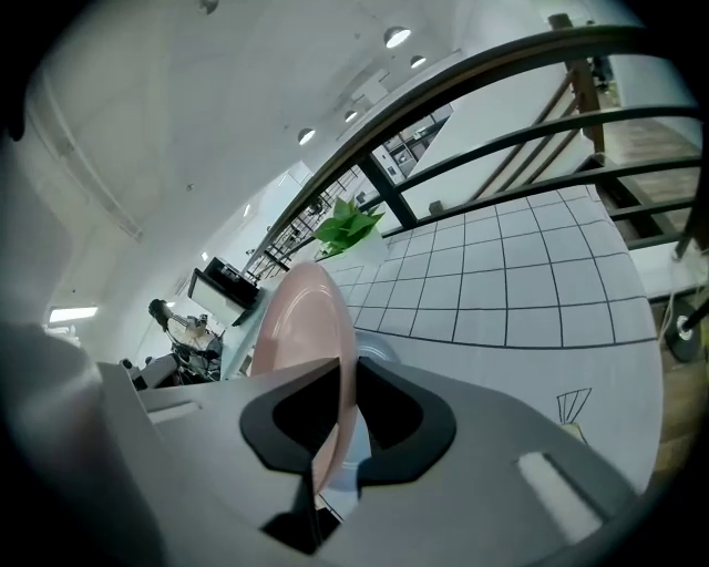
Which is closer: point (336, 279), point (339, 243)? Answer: point (339, 243)
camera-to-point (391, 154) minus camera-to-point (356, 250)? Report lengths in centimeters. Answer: 596.8 centimeters
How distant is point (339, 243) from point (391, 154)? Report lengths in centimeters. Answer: 814.7 centimeters
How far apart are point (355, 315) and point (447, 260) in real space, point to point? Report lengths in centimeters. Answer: 22.6 centimeters
